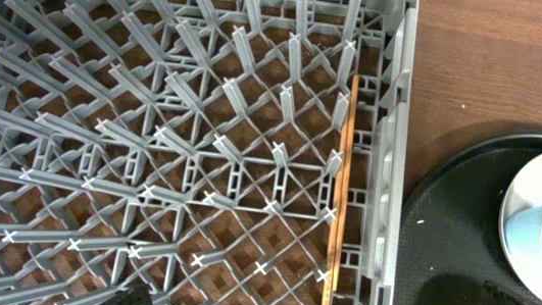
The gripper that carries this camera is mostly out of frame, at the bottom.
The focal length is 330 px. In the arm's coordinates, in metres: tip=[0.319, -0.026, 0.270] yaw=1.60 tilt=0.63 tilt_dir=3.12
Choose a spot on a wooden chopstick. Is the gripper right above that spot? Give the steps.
Wooden chopstick: pixel (339, 194)
Going straight down, the gripper lands at: (308, 257)
Offset right in the picture: about 0.033 m
Offset up in the picture: about 0.068 m
Picture right, in the arm's axes = (cos(yaw), sin(yaw)) = (cos(1.60), sin(1.60)) = (-0.029, 1.000)
Picture up, in the arm's axes = (-sin(yaw), cos(yaw)) = (-1.000, -0.029)
Move = offset right * picture right + offset up * picture up = 0.033 * (-0.029, 1.000) + 0.068 * (-1.000, -0.029) = (-0.069, 0.031) m
New position = tip + move = (0.319, -0.026) + (-0.069, 0.031) = (0.250, 0.005) m
Length of the move = sqrt((-0.069)^2 + 0.031^2) = 0.076 m
Lined up (within 0.02 m)? 0.076 >= 0.02, so no
